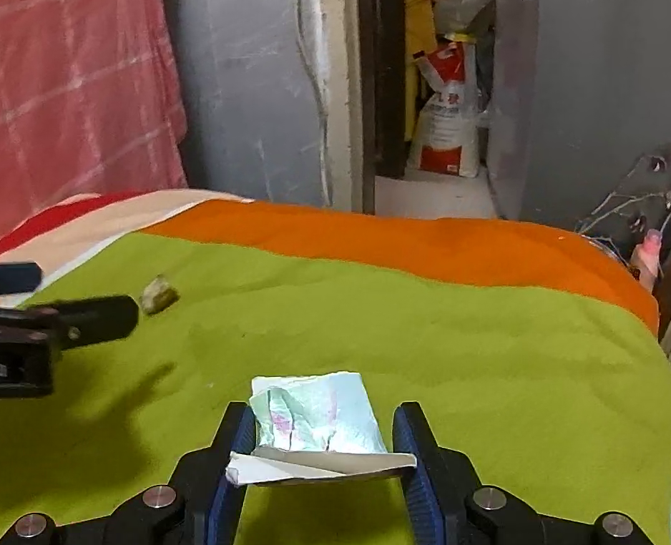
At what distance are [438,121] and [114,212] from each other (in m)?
1.341

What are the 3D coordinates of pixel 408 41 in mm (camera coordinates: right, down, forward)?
(251, -788, 1336)

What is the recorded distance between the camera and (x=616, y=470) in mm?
121

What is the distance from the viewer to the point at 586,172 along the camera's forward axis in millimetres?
910

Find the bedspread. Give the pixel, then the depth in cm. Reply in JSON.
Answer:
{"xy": [466, 338], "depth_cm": 18.9}

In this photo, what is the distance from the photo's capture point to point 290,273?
0.241m

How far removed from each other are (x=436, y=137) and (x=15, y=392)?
1539 mm

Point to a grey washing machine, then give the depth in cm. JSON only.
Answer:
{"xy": [601, 66], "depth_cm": 76.5}

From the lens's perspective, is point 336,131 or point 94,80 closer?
point 94,80

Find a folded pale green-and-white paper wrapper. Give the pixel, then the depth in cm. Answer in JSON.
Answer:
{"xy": [322, 432], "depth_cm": 11.5}

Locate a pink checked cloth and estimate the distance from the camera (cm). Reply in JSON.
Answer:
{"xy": [1, 95], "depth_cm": 30.1}

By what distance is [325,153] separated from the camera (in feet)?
2.221

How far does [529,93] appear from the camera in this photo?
2.885ft

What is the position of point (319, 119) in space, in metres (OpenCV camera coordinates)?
(-0.023, -0.235, 0.645)

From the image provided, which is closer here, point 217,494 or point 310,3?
point 217,494

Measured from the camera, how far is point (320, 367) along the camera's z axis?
0.185 m

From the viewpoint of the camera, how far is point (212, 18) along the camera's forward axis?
0.570 meters

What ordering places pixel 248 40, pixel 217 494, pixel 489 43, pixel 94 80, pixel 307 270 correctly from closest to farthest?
pixel 217 494 < pixel 307 270 < pixel 94 80 < pixel 248 40 < pixel 489 43

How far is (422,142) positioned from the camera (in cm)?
152.5

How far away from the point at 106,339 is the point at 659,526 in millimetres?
223
